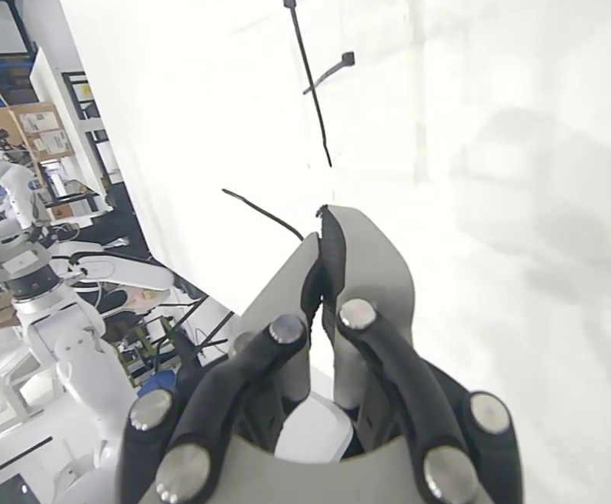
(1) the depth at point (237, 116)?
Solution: 0.297m or so.
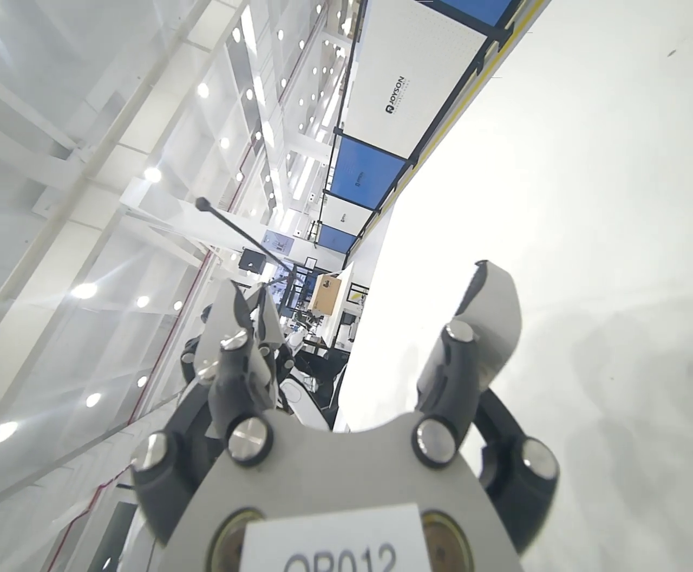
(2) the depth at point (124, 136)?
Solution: 3.194m or so.
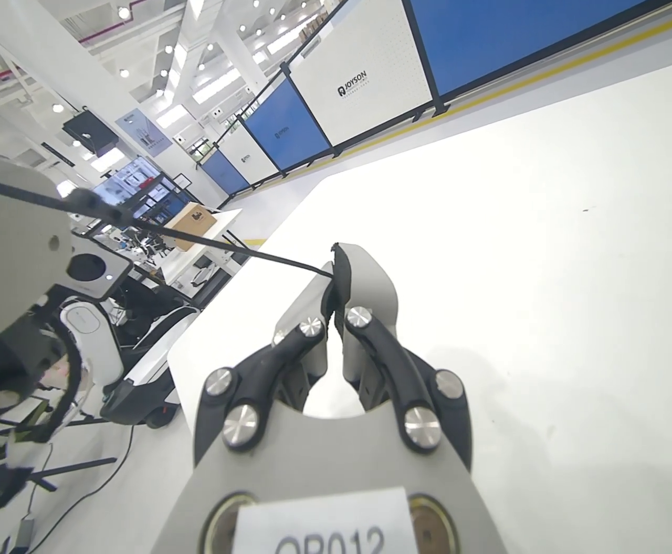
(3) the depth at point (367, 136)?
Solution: 2.664m or so.
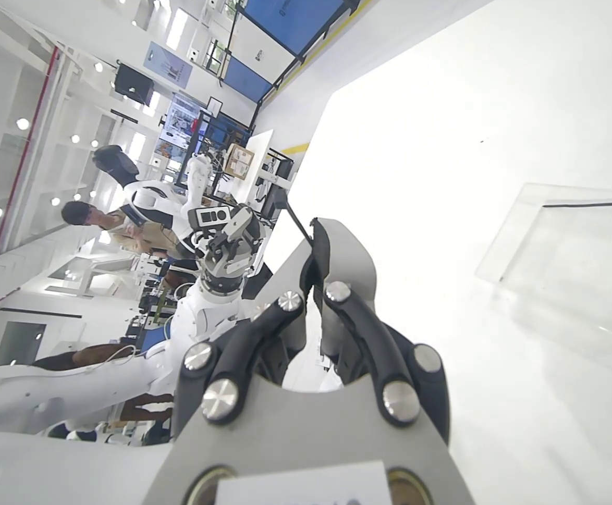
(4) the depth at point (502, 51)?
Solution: 0.269m or so.
